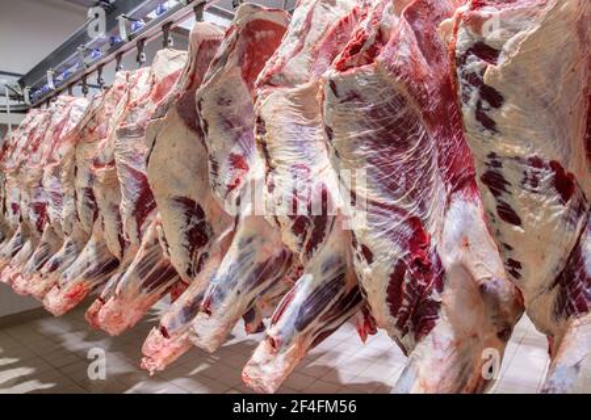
Depth reading at the spot at pixel 364,235, in m? Reply in plain English. 1.90 meters.
I want the one farther from the camera, the hanging beef carcass @ 184,196 or the spot at pixel 342,21. Reply in plain English. It would be the hanging beef carcass @ 184,196.
When you look at this photo, can you tell me which of the two, the spot at pixel 487,284 or the spot at pixel 133,193, is positioned farther away from the camera that took it? Reply in plain English. The spot at pixel 133,193 sits farther back.
Between the spot at pixel 342,21 and the hanging beef carcass @ 184,196, what's the distance, in m? Reply in plain English. About 0.87 meters apart.
What's the straight distance from the spot at pixel 487,284 over to the spot at pixel 133,193, in m? Reply in plain English. Somewhere around 1.54 meters.
